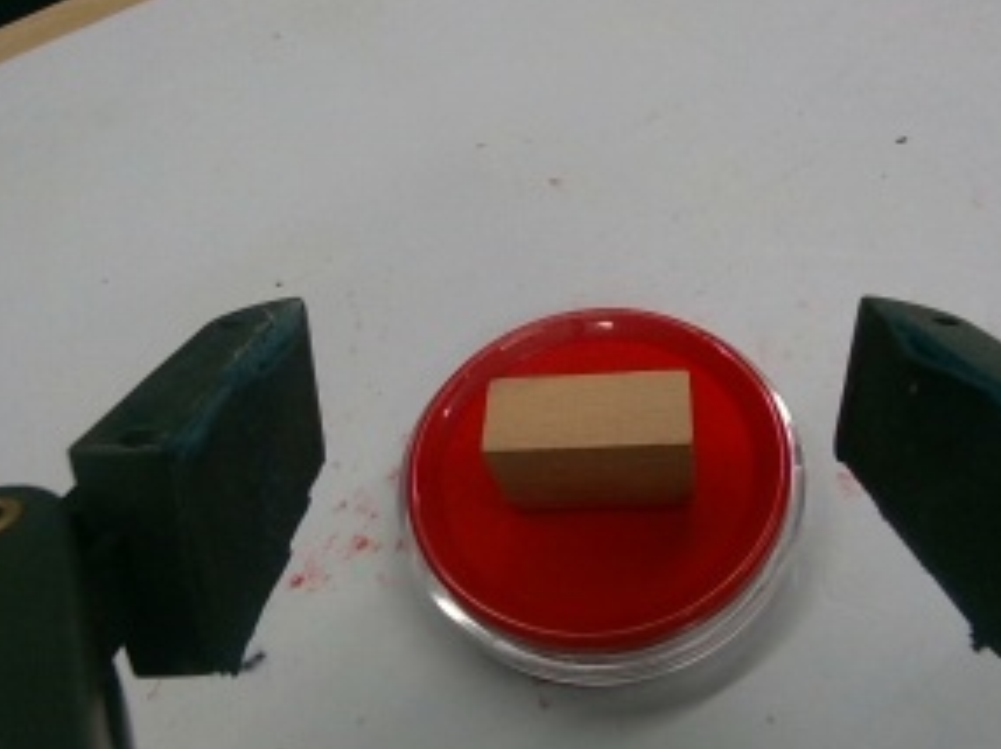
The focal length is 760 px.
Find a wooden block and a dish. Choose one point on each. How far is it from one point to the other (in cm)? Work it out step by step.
Wooden block: at (589, 439), depth: about 12.7 cm
Dish: at (603, 582), depth: about 13.7 cm
Gap in the image plane: about 2.7 cm
Depth gap = 13.7 - 12.7 = 1.0 cm
Straight-line distance = sqrt(gap in the image plane^2 + depth gap^2) = sqrt(2.7^2 + 1.0^2) = 2.9 cm
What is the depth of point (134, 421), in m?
0.075
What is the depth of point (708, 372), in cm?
15.8
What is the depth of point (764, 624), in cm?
14.1
